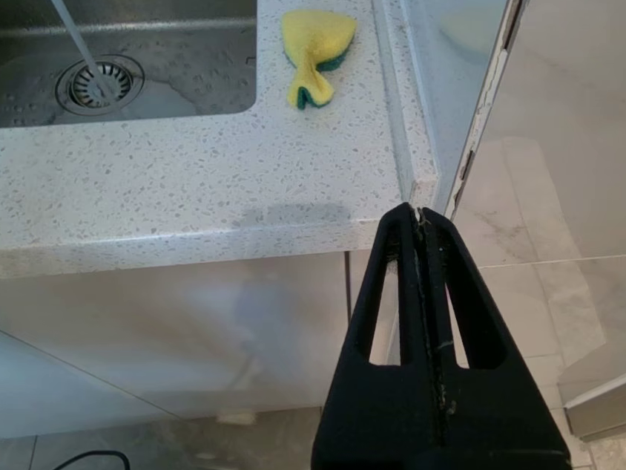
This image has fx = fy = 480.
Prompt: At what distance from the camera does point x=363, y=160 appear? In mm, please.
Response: It's 318 millimeters away.

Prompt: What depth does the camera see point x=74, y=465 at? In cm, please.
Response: Roughly 114.2 centimeters from the viewpoint.

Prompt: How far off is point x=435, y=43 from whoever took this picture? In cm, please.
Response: The camera is 26.7 centimeters from point x=435, y=43.

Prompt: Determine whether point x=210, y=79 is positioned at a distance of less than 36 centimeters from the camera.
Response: no

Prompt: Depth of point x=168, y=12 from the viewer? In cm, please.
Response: I'd say 72.5 centimeters.

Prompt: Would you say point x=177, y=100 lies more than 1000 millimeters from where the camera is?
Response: no

